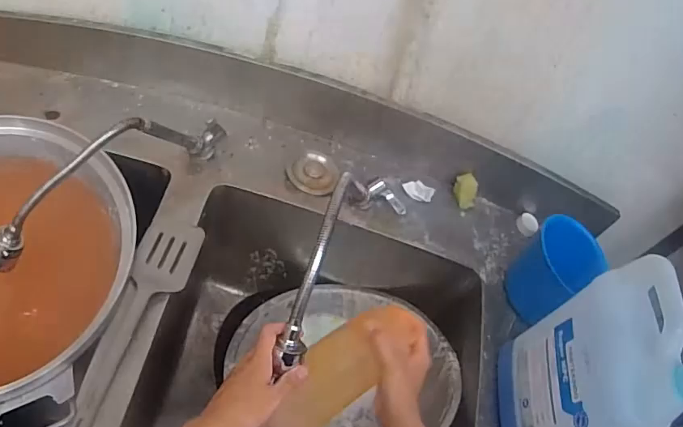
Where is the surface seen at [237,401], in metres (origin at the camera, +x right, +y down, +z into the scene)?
(-0.096, 0.180, 0.448)

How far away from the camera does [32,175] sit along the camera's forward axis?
700mm

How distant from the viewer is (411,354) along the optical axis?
0.557 meters

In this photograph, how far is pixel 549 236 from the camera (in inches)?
27.71

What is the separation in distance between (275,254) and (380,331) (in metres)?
0.382

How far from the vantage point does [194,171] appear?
73.4 centimetres

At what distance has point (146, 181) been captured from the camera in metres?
0.687

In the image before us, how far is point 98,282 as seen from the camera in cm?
74.4

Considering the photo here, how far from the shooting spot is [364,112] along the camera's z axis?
90.7 centimetres

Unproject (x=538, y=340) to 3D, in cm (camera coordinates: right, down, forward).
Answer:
(26.6, 15.0, 60.5)

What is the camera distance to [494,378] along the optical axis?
68.1 cm

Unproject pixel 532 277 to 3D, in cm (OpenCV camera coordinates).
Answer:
(34.2, 9.6, 83.3)

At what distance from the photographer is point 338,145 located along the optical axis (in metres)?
0.846

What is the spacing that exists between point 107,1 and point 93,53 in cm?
12.7
